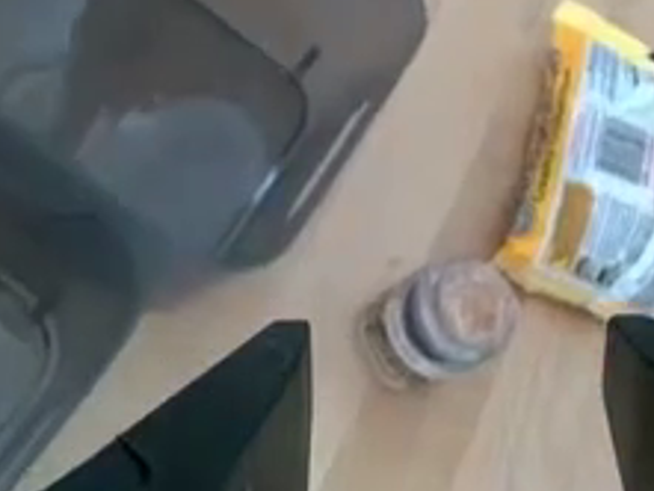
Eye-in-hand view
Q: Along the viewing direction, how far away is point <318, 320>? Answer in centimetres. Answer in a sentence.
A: The camera sees point <318, 320> at a depth of 37.1 centimetres.
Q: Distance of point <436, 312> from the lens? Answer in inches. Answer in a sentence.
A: From the lens, point <436, 312> is about 13.0 inches away.
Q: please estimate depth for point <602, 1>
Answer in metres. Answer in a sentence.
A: The camera is separated from point <602, 1> by 0.496 metres.
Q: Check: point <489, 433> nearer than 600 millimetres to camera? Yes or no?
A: yes
